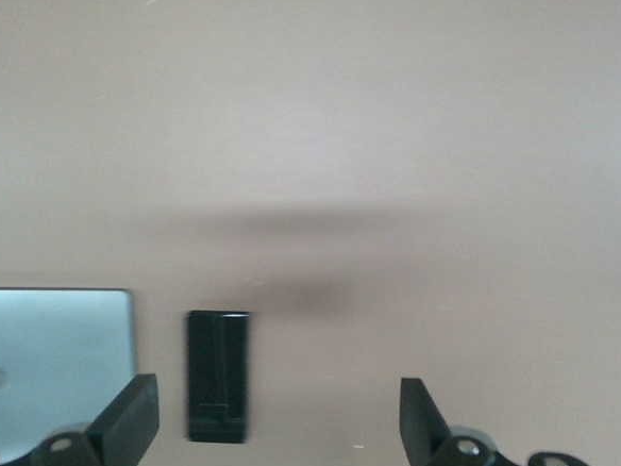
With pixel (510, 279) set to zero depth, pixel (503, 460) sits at -36.3 cm.
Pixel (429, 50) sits 43.4 cm from the camera.
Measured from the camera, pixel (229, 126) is 44.2 cm away.
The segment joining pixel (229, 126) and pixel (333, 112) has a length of 11.3 cm.
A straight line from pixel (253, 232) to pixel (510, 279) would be 29.8 cm long.
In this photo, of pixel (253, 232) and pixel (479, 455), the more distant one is pixel (253, 232).
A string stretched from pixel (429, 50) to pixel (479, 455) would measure 42.4 cm.
